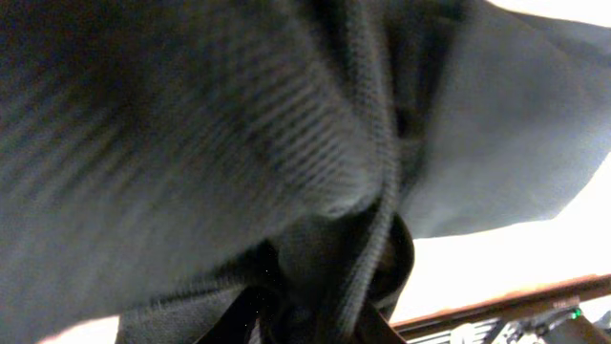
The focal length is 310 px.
By my estimate, the spot at (154, 64) is 6.4 centimetres from the camera.
The distance between the camera and the spot at (423, 161) comes out to 19.7 centimetres.
The spot at (495, 216) and the spot at (234, 161) differ in depth, and the closer of them is the spot at (234, 161).
The spot at (137, 75) lies at roughly 6.3 centimetres from the camera.
